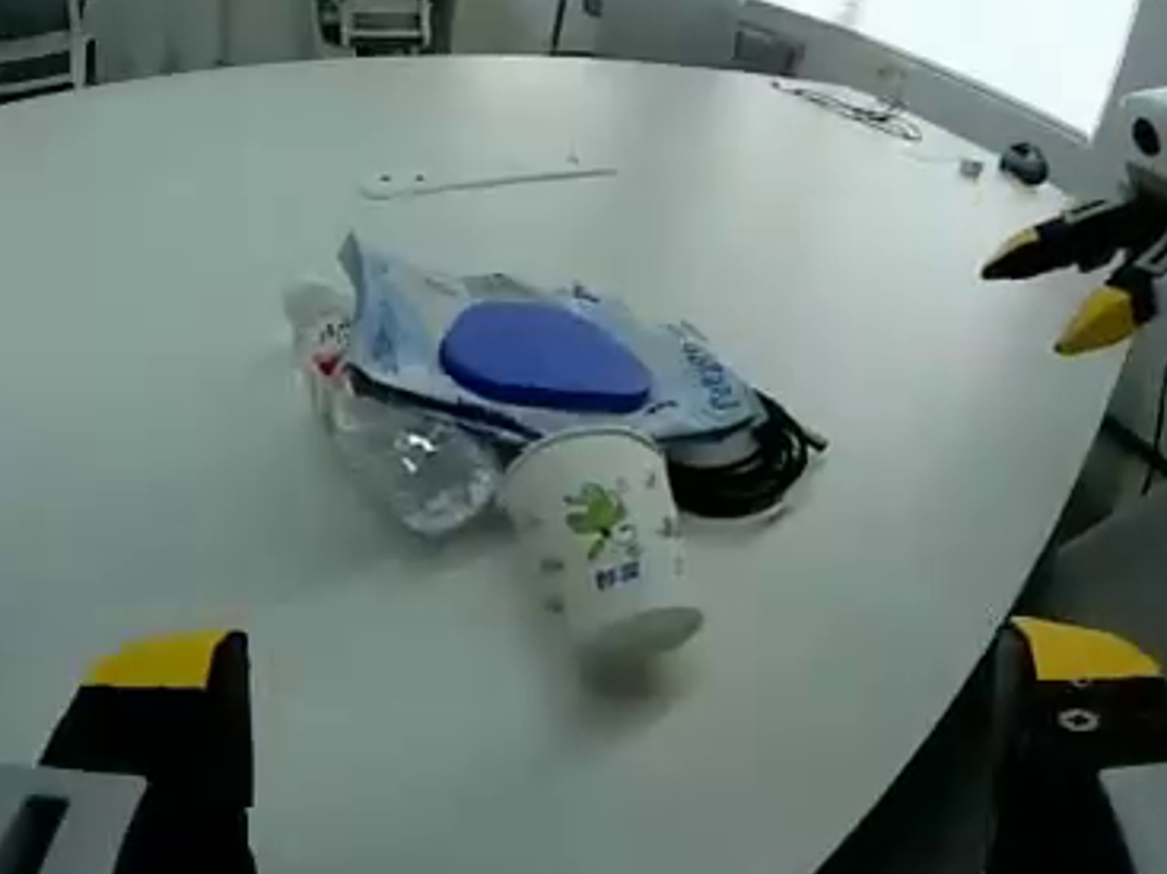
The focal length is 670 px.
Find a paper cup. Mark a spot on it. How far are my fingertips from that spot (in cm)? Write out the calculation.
Where the fingertips would meet: pixel (610, 602), depth ≈ 12.4 cm
Paper cup: pixel (586, 491), depth ≈ 25.1 cm
Ahead = object depth - fingertip depth = 25.1 - 12.4 = 12.7 cm
Right of the fingertips ≈ -1.2 cm
Down from the fingertips ≈ 0.5 cm
Straight-line distance = √(ahead² + right² + down²) = √(12.7² + (-1.2)² + 0.5²) = 12.8 cm
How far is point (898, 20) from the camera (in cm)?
237.3
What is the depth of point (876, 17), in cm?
244.0
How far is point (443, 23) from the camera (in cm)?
316.8
